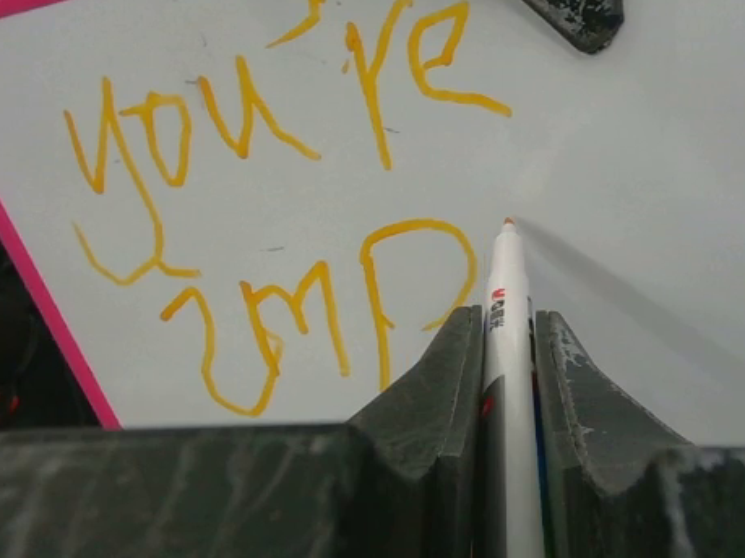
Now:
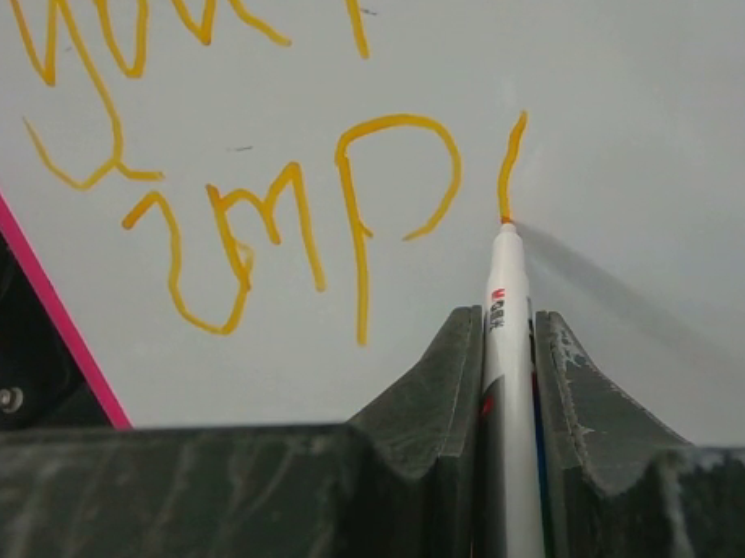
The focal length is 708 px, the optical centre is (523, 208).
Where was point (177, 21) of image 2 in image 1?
[218, 138]
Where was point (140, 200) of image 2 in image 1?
[178, 294]
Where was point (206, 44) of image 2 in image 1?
[244, 158]
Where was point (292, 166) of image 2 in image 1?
[320, 264]
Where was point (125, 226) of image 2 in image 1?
[163, 317]
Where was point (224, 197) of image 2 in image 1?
[257, 291]
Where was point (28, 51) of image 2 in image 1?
[80, 163]
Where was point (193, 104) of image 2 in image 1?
[230, 210]
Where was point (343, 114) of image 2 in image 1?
[367, 219]
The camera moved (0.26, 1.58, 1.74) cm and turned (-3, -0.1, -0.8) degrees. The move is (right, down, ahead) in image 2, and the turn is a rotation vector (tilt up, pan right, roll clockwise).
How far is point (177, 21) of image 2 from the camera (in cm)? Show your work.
In image 1: (218, 138)
Lens distortion: small
Without the rotation = (218, 138) rotated by (3, 0.1, 0.8) degrees = (219, 96)
Disparity in y = 96 - 21 = 75 px
Pixels from centre = 96 - 208 = -112 px
Depth = (focal length * move down - pixels from centre * move ahead) / disparity = (708 * 1.58 - (-112) * 1.74) / 75 = (1118.64 - (-194.88)) / 75 = 1313.52 / 75 = 17.5 cm
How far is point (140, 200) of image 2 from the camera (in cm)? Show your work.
In image 1: (178, 294)
Lens distortion: small
Without the rotation = (178, 294) rotated by (3, 0.1, 0.8) degrees = (180, 252)
Disparity in y = 252 - 200 = 52 px
Pixels from centre = 252 - 208 = 44 px
Depth = (focal length * move down - pixels from centre * move ahead) / disparity = (708 * 1.58 - 44 * 1.74) / 52 = (1118.64 - 76.56) / 52 = 1042.08 / 52 = 20.0 cm
